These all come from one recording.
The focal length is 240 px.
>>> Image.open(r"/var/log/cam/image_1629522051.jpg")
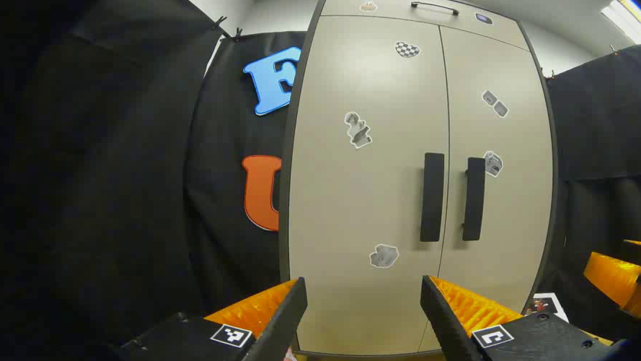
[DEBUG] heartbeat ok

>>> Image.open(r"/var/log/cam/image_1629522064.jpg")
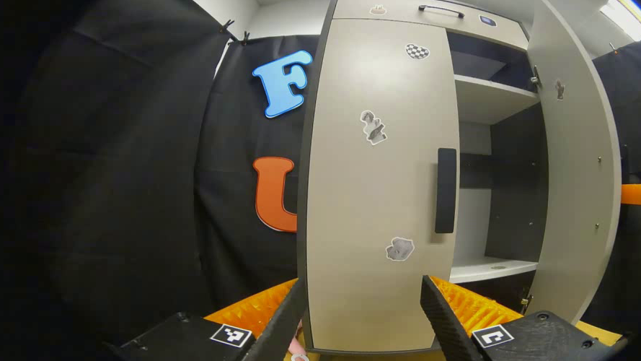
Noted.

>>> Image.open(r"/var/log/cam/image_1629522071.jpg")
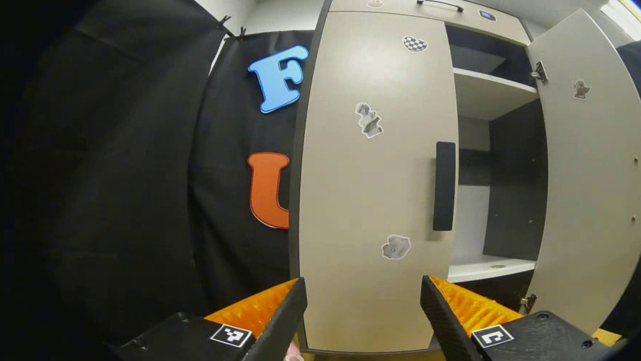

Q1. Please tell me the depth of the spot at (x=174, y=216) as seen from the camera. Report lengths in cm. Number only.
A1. 72

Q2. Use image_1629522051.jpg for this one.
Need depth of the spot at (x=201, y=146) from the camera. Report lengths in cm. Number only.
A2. 83

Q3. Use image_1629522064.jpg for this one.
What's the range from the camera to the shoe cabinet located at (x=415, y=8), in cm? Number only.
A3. 35

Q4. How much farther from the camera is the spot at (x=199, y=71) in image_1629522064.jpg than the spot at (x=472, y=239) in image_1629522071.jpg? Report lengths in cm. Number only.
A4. 19

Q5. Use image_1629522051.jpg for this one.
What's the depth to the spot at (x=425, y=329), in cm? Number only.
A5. 31

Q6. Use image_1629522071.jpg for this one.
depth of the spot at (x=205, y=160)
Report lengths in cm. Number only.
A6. 84

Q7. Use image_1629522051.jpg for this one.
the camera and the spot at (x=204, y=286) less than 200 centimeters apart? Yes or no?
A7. yes

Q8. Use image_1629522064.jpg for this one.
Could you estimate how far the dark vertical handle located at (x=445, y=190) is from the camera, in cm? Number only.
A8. 30

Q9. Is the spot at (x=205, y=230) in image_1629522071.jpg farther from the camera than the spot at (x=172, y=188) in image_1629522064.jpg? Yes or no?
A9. yes

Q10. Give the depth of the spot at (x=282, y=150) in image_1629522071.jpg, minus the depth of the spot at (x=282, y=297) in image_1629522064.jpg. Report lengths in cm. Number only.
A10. 71

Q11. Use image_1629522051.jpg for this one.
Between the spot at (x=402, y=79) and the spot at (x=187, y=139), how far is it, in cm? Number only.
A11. 82

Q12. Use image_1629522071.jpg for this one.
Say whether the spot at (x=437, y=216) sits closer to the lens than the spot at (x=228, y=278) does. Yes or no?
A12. yes

